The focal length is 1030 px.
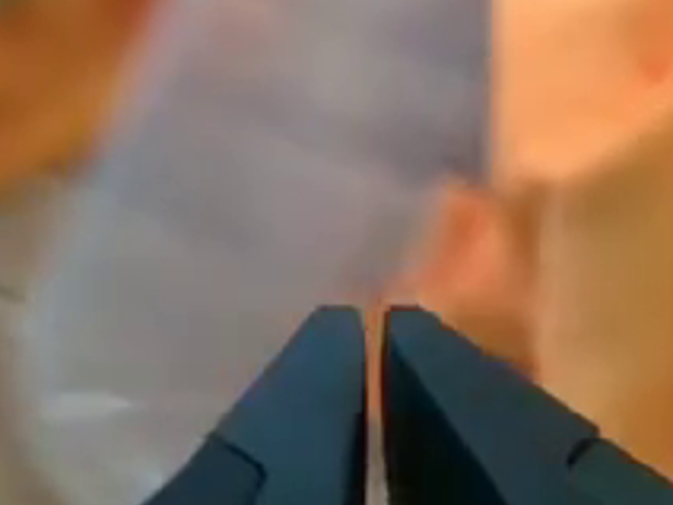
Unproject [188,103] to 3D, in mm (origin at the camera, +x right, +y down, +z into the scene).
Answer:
(-30, -30, 204)

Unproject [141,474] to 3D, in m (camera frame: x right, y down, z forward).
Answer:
(-0.036, 0.040, 0.189)

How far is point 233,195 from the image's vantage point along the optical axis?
0.356m

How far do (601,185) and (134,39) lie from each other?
19.3cm

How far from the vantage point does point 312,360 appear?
3.53 inches

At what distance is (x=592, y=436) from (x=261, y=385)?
2.6cm

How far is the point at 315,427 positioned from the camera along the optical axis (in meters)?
0.077

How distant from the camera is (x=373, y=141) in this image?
350 mm

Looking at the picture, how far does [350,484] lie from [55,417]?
0.134 meters

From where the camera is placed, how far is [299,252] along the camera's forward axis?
34.7 cm

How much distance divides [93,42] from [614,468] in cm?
32.4

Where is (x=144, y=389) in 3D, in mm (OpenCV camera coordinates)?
(-37, 26, 200)

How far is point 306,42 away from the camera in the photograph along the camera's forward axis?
36.4 centimetres

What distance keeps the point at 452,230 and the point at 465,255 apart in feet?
0.037

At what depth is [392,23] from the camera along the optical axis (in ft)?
1.175

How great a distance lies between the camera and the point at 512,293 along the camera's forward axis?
0.289m

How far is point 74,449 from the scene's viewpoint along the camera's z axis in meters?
0.192
